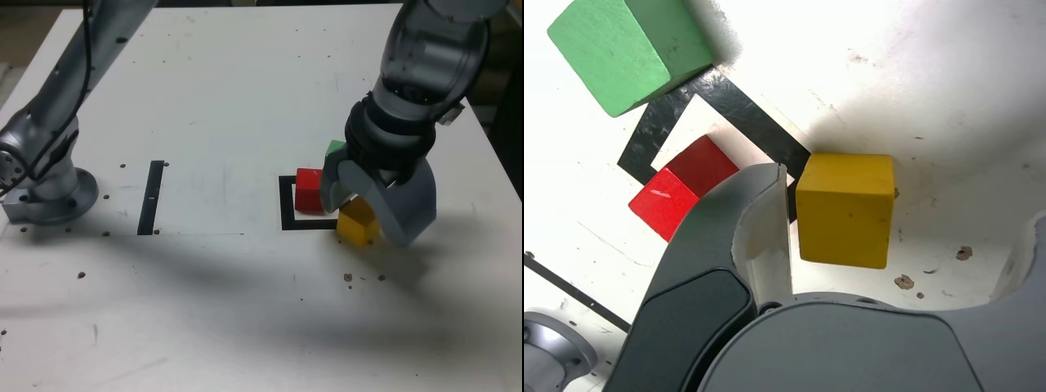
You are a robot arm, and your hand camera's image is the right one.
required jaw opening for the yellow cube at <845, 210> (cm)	4.0
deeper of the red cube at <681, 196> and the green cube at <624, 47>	red cube
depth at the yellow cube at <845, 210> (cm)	13.3
